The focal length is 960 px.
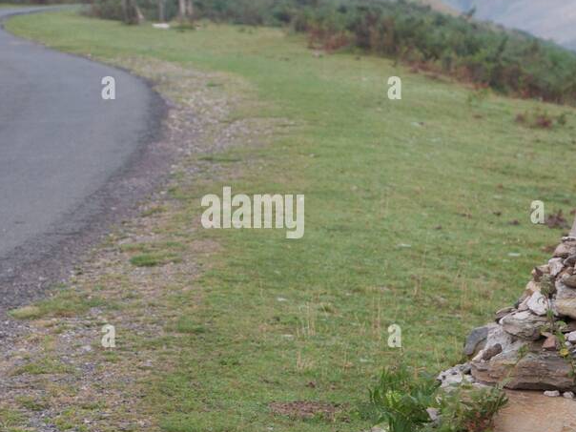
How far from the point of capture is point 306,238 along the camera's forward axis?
1133cm

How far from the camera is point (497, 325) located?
6059mm

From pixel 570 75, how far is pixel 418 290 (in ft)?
65.5

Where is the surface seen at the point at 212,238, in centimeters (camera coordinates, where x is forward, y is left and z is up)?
(1120, 88, -27)

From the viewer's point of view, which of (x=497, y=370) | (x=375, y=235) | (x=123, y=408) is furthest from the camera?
(x=375, y=235)

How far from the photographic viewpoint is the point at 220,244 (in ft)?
36.1

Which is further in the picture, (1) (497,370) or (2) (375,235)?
(2) (375,235)

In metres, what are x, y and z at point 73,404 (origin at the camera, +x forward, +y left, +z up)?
(6.67, 1.50, -1.33)

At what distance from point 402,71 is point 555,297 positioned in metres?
22.3

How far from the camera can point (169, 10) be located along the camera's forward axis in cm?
4610

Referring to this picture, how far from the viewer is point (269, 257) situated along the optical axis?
10513 mm

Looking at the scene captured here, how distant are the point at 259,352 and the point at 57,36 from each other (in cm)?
2861

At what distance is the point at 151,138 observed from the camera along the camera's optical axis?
17.1m

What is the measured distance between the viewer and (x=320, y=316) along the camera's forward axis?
8806 millimetres

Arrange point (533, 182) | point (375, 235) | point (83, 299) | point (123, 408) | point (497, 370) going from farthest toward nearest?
point (533, 182) > point (375, 235) > point (83, 299) > point (123, 408) > point (497, 370)

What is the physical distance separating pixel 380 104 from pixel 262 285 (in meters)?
12.3

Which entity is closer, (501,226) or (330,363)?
(330,363)

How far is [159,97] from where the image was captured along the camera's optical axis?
2154 centimetres

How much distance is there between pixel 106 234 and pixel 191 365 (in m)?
4.27

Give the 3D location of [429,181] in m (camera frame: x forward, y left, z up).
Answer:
(14.85, -2.16, 0.52)

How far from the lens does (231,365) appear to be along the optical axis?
296 inches

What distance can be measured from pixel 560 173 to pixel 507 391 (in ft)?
38.7

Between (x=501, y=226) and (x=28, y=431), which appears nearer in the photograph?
(x=28, y=431)
